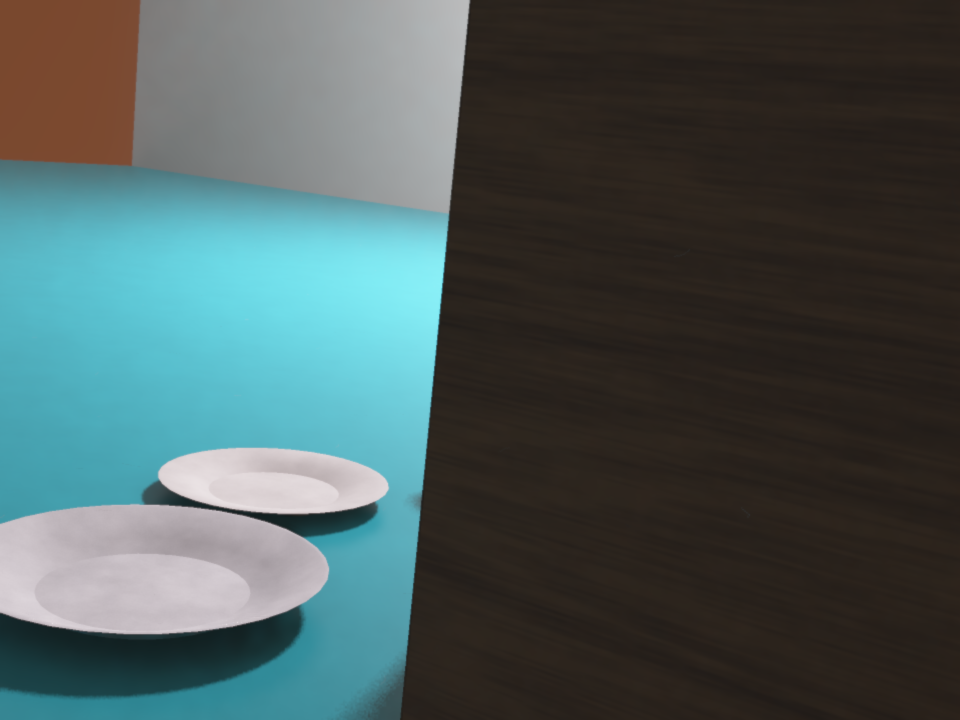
Q: Report the depth value at the plate @ (273, 481). Reply in plain English.
A: About 108.9 cm from the camera.
Q: Report the depth value at pixel (760, 469). Reply in plain English.
A: About 42.7 cm from the camera.
Q: Report the depth value at pixel (326, 550). Reply in plain English.
A: About 94.2 cm from the camera.
Q: Report the depth value at pixel (101, 536). Reply in plain English.
A: About 89.0 cm from the camera.
Q: Report the depth value at pixel (513, 629). Reply in plain English.
A: About 48.9 cm from the camera.
Q: Report the depth value at pixel (894, 156). Reply in plain English.
A: About 39.3 cm from the camera.
Q: I'm trying to figure out how much farther back pixel (348, 439) is than pixel (704, 523). Any idea? Reply in plain English.
A: Pixel (348, 439) is farther by 83.4 cm.
Q: What is the true 3D distance from the plate @ (273, 481) to pixel (704, 523)? Reply in plain English.
A: Approximately 70.0 cm.
